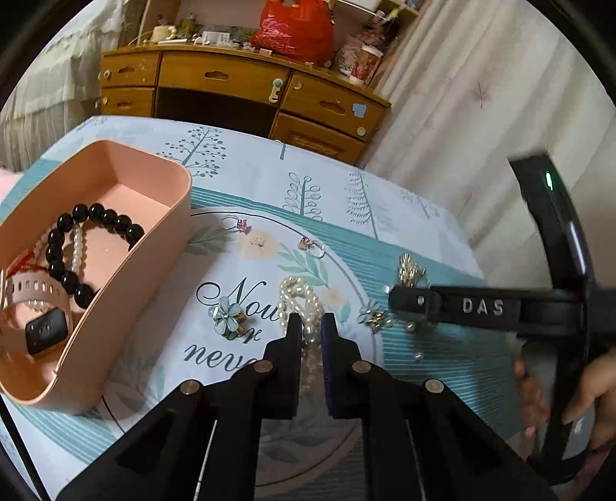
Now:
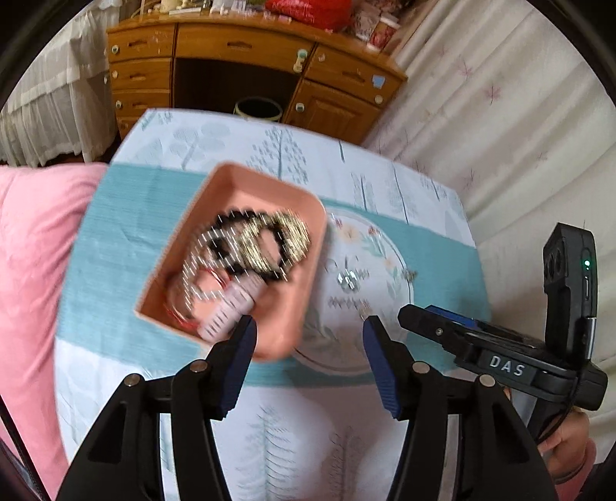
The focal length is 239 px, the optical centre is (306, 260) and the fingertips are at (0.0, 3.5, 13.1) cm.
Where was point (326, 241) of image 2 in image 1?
[211, 252]
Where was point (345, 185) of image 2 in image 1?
[274, 184]
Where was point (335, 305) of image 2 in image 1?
[199, 361]
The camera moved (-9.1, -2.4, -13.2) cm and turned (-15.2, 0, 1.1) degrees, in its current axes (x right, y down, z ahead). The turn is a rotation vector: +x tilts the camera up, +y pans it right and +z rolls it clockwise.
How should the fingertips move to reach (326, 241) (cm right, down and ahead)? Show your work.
In image 1: (211, 252)
Lens distortion: small
Without the rotation = (211, 252) rotated by (15.2, 0, -1.1) degrees = (206, 188)
Shift in x = 206 - 326 = -120 px
Pixels from centre = 206 - 306 = -100 px
Depth = (focal length × move right - pixels from centre × move ahead) / shift = (239 × (-9.1) - (-100) × (-13.2)) / (-120) = (-2174.9 - 1320) / (-120) = -3494.9 / (-120) = 29.1 cm
Right of the camera = (x - centre x) × depth / focal length = (326 - 306) × 29.1 / 239 = 2.4 cm
Down from the camera = (y - centre y) × depth / focal length = (241 - 260) × 29.1 / 239 = -2.3 cm
From the fingertips = (right, down, depth) - fingertips = (2.4, -2.3, 29.1) - (0.0, 3.5, 13.1) = (2.4, -5.8, 16.0) cm
Between the fingers? no
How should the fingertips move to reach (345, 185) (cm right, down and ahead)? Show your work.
In image 1: (274, 184)
Lens distortion: small
Without the rotation = (274, 184) rotated by (15.2, 0, -1.1) degrees = (267, 107)
Shift in x = 267 - 345 = -78 px
Pixels from centre = 267 - 306 = -39 px
Depth = (focal length × move right - pixels from centre × move ahead) / shift = (239 × (-9.1) - (-39) × (-13.2)) / (-78) = (-2174.9 - 514.8) / (-78) = -2689.7 / (-78) = 34.5 cm
Right of the camera ≈ 5.9 cm
Down from the camera ≈ -11.3 cm
From the fingertips = (right, down, depth) - fingertips = (5.9, -11.3, 34.5) - (0.0, 3.5, 13.1) = (5.9, -14.8, 21.4) cm
Between the fingers? no
